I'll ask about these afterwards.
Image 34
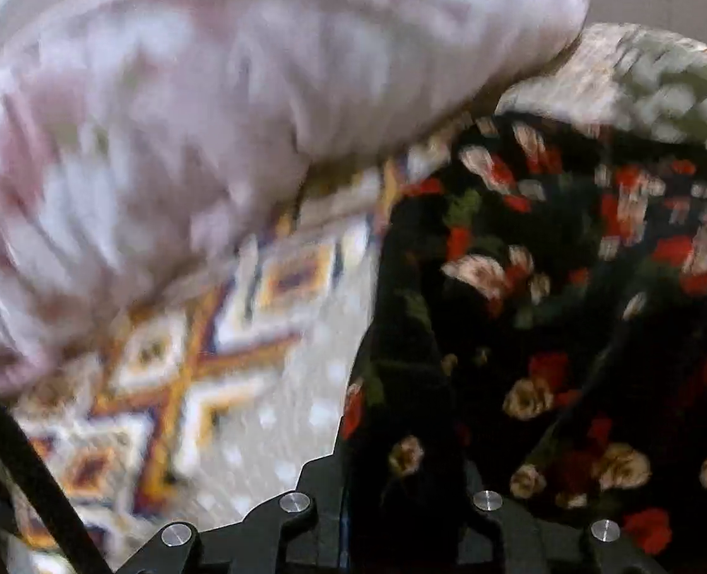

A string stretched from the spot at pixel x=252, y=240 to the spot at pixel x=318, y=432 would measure twenty-two centimetres.
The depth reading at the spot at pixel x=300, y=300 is twenty-nine centimetres.
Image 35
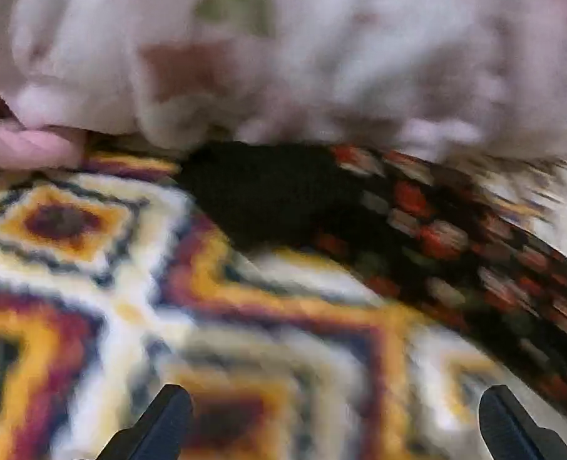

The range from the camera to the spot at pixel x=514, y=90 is twenty-four centimetres.
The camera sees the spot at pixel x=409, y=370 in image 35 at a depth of nineteen centimetres.
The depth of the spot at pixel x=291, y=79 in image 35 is nineteen centimetres.
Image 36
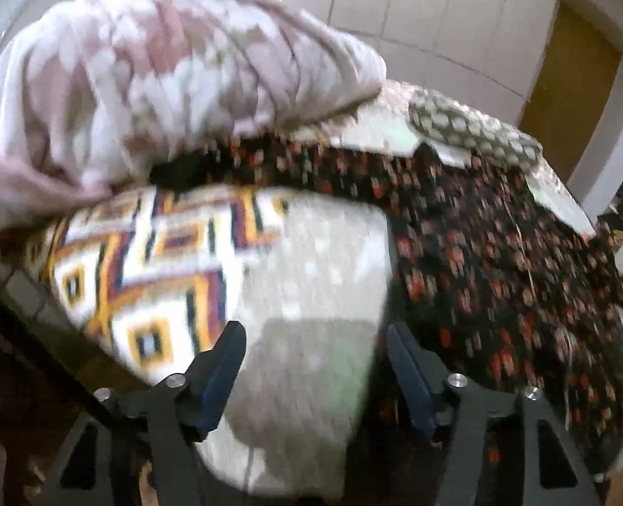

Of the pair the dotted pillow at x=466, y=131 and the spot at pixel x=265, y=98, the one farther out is the dotted pillow at x=466, y=131.
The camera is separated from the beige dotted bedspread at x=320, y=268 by twenty-eight centimetres.
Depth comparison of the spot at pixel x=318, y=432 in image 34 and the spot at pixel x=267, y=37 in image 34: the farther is the spot at pixel x=267, y=37 in image 34.
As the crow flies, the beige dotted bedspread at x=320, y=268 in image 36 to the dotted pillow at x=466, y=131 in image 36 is fifty-nine centimetres.
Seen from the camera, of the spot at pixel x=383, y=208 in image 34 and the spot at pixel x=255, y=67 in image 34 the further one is the spot at pixel x=383, y=208 in image 34.
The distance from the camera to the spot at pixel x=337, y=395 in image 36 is nineteen centimetres.
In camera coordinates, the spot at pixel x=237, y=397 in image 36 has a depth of eighteen centimetres.
